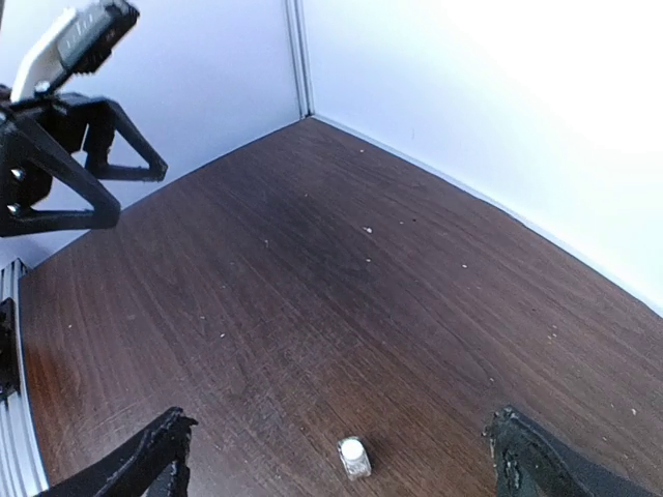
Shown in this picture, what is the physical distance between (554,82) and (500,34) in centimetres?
9.6

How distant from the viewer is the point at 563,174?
0.408 meters

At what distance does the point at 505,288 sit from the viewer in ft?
1.305

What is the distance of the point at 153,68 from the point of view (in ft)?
1.710

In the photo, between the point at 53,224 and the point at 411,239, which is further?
the point at 411,239

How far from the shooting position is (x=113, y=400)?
0.317 metres

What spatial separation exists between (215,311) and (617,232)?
53.7cm

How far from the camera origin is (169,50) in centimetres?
52.2

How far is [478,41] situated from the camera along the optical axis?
1.329 feet

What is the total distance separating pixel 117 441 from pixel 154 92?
56.5 centimetres

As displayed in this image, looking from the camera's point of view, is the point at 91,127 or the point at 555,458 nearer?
the point at 555,458

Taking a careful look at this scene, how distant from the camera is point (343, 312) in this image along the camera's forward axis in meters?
0.393

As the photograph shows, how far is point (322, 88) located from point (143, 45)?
389 mm

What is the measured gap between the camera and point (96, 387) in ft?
1.073

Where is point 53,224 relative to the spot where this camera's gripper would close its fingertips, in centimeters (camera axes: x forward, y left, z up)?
(5.6, 15.5, 6.6)

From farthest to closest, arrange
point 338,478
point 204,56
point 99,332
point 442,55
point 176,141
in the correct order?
point 176,141 → point 204,56 → point 442,55 → point 99,332 → point 338,478

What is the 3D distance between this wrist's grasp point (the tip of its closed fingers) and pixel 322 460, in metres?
0.232

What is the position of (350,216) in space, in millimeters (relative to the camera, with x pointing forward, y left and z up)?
(506, -21, 42)

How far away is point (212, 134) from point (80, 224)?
0.579 meters

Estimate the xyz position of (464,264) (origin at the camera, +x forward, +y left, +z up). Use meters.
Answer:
(0.430, -0.164, -0.024)

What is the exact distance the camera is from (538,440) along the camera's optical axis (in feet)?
0.224

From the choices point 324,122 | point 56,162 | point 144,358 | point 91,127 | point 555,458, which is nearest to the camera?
point 555,458

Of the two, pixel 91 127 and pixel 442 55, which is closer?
pixel 91 127

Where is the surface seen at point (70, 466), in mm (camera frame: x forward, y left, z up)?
(255, 291, -242)

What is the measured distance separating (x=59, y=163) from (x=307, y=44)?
0.679 m

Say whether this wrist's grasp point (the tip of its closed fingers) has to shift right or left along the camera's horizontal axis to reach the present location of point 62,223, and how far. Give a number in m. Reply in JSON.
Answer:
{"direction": "left", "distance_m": 0.149}

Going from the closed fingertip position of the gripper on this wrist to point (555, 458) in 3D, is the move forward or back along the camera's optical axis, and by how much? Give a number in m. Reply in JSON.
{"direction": "back", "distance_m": 0.032}
